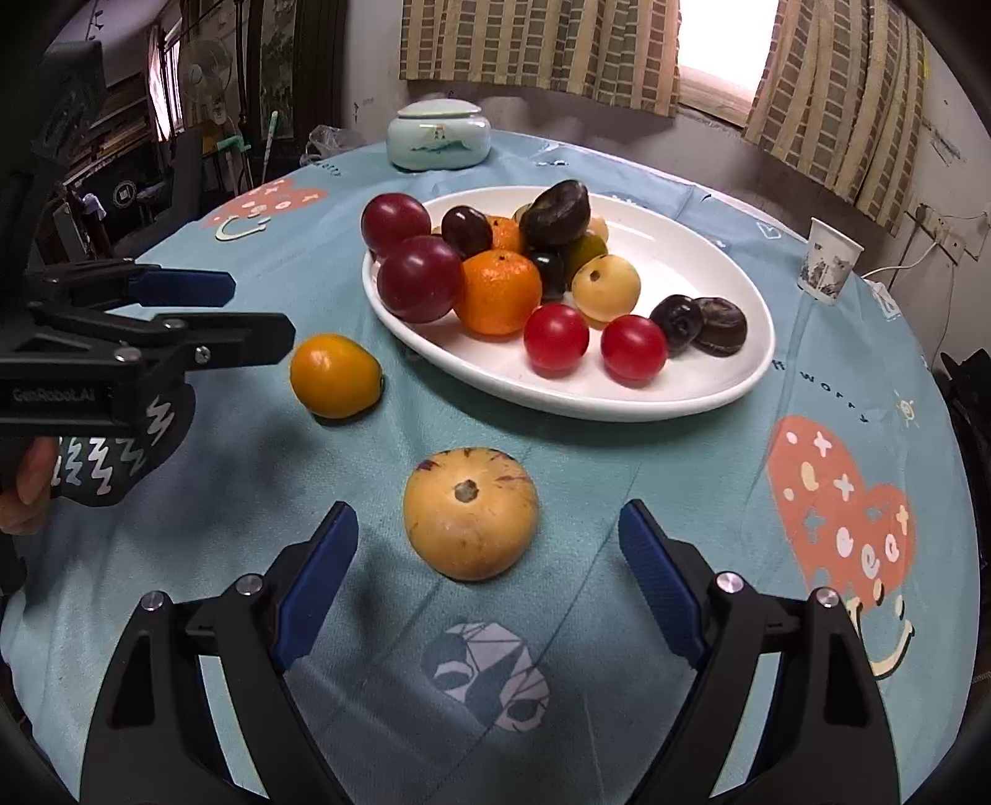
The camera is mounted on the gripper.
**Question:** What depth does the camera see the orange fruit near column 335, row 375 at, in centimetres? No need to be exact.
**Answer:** 15 cm.

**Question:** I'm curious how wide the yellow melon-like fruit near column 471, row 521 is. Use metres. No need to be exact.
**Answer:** I'd say 0.04 m.

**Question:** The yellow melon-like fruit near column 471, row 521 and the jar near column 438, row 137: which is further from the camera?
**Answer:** The jar is further.

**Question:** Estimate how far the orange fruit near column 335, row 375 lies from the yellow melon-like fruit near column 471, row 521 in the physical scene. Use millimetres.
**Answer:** I get 82 mm.

